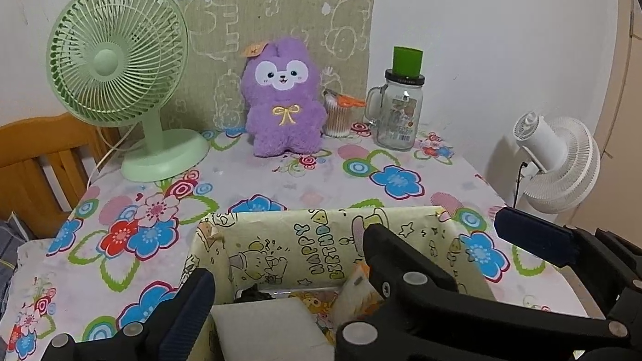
Operator: How wide is the purple plush toy, so I know how far to open the claw? In cm, please.
Robot: Around 13.2 cm
Operator: Which is nearer to the camera, would you say: the purple plush toy or the white folded cloth?
Robot: The white folded cloth
Operator: What's the distance from my viewpoint to the yellow cartoon-print box? In cm, please.
Robot: Around 22.1 cm
